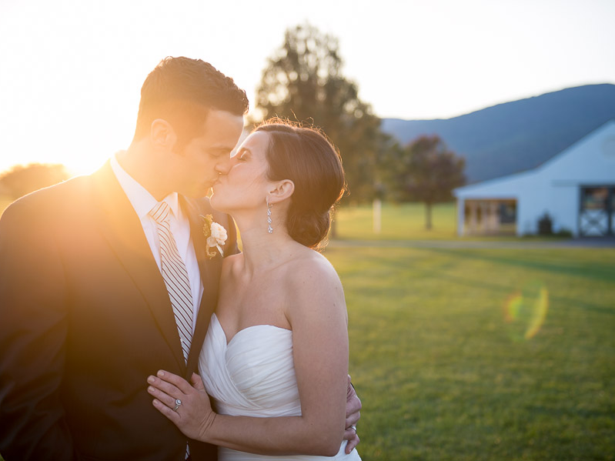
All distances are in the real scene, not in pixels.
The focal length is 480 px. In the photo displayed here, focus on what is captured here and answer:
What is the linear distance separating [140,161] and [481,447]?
452 centimetres

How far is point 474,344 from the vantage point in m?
8.70

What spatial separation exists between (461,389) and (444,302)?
5785mm

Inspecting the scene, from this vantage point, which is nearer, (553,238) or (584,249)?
(584,249)

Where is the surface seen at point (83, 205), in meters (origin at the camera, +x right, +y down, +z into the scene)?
(-1.04, -0.11, 2.23)

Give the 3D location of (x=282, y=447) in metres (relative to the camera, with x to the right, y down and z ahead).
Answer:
(-0.12, 1.06, 2.33)

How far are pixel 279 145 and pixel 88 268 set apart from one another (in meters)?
1.18

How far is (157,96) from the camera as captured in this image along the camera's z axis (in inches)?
105

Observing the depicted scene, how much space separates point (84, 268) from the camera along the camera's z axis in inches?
83.9

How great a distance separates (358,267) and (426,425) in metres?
14.0

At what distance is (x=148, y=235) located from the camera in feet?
8.21

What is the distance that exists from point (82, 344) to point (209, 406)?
2.29ft

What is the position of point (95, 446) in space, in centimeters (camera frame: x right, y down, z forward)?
(-96, 98, 217)

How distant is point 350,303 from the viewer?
40.2 feet

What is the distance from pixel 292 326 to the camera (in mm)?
2379

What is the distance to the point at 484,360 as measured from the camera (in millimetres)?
7796

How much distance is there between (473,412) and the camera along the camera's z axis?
588cm

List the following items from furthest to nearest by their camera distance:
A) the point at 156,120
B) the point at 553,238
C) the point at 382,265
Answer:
the point at 553,238, the point at 382,265, the point at 156,120

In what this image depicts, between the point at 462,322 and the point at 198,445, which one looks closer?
the point at 198,445

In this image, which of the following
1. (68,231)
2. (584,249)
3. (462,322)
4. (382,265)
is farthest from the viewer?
(584,249)

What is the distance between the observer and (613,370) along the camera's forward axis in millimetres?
7271

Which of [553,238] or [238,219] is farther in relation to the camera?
[553,238]

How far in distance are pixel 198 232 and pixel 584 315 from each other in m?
10.7
